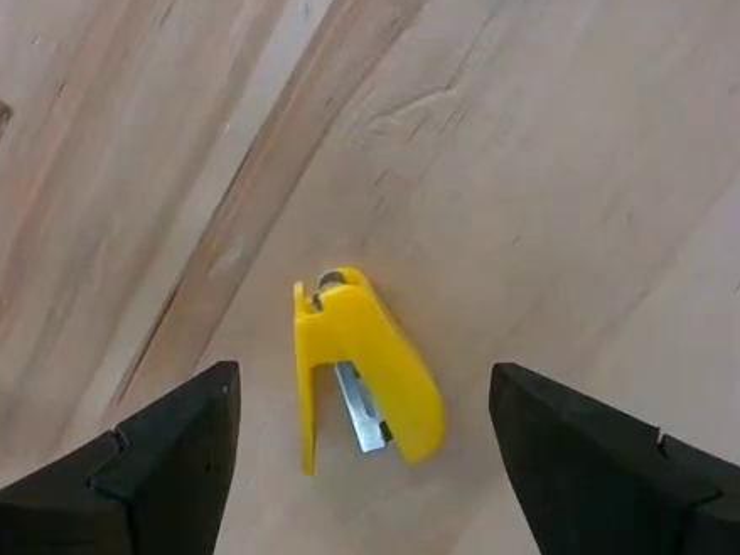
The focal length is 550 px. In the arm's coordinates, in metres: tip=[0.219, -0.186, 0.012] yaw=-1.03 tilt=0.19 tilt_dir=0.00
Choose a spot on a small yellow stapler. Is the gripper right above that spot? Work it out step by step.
Small yellow stapler: pixel (349, 336)
Where the gripper would land: (361, 389)
Gap right in the picture ≈ -0.002 m
Gap up in the picture ≈ 0.012 m
Picture right, in the arm's axes = (cos(yaw), sin(yaw)) = (cos(-1.03), sin(-1.03)) = (0.515, -0.857)
Picture up, in the arm's axes = (-sin(yaw), cos(yaw)) = (0.857, 0.515)
Move = gap right × picture right + gap up × picture up = -0.002 × (0.515, -0.857) + 0.012 × (0.857, 0.515) = (0.009, 0.008) m
Target = tip + move = (0.219, -0.186) + (0.009, 0.008) = (0.228, -0.178) m
Length of the move = √(0.009² + 0.008²) = 0.012 m
Lined up (within 0.02 m)? 0.012 < 0.02, so yes
